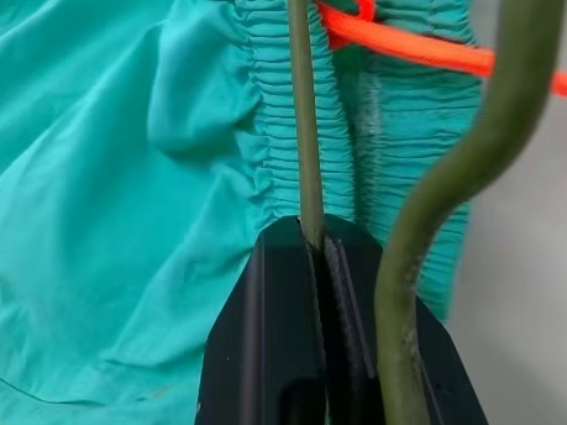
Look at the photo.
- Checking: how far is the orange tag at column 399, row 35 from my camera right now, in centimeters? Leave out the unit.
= 9.5
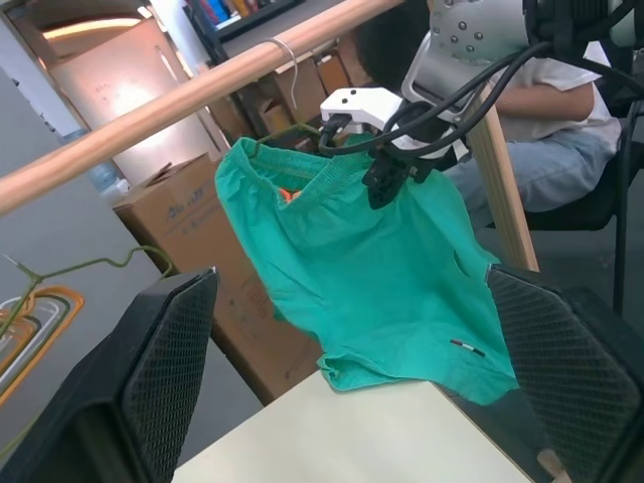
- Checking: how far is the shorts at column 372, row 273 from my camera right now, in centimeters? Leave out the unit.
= 44.5
